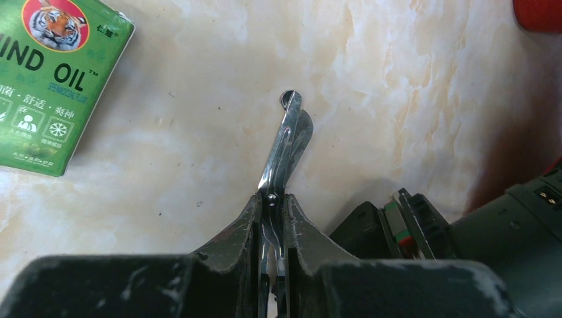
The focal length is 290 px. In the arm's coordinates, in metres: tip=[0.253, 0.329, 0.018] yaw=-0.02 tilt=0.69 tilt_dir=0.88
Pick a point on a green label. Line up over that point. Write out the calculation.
Green label: pixel (65, 36)
Where the gripper would land: (268, 195)
Error right in the picture ≈ -0.074 m
Error up in the picture ≈ 0.076 m
Picture right, in the arm's axes = (cos(yaw), sin(yaw)) = (cos(-0.02), sin(-0.02)) = (1.000, -0.020)
Picture up, in the arm's axes = (-sin(yaw), cos(yaw)) = (0.020, 1.000)
Move = error right × picture right + error up × picture up = -0.074 × (1.000, -0.020) + 0.076 × (0.020, 1.000) = (-0.072, 0.077) m
Goal = tip + move = (0.253, 0.329) + (-0.072, 0.077) = (0.181, 0.406) m
Length of the move = √((-0.072)² + 0.077²) = 0.105 m
Lined up to begin with (within 0.02 m)? 0.105 ≥ 0.02, so no
